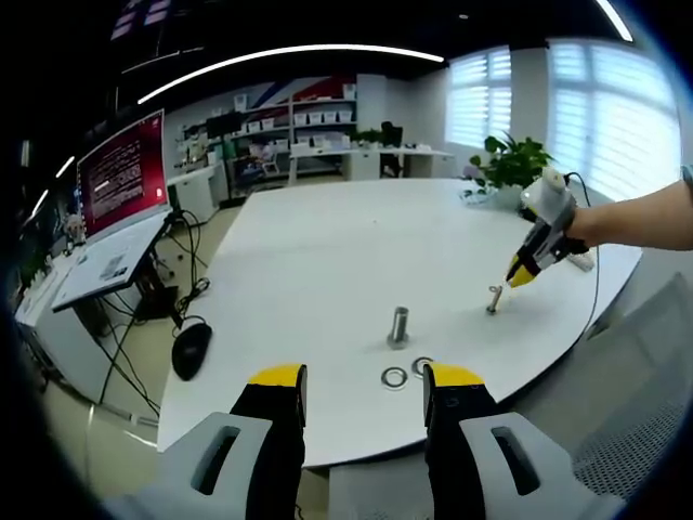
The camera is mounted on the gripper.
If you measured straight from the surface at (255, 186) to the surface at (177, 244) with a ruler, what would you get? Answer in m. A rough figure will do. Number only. 2.00
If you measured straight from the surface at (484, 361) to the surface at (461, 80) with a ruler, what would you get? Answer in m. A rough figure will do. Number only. 4.58
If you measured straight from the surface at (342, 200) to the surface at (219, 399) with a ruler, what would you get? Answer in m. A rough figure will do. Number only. 0.82
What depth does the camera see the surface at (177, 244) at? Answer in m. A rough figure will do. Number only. 2.47
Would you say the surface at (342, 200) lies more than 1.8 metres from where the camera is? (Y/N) N
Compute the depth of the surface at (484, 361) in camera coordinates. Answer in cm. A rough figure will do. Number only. 29
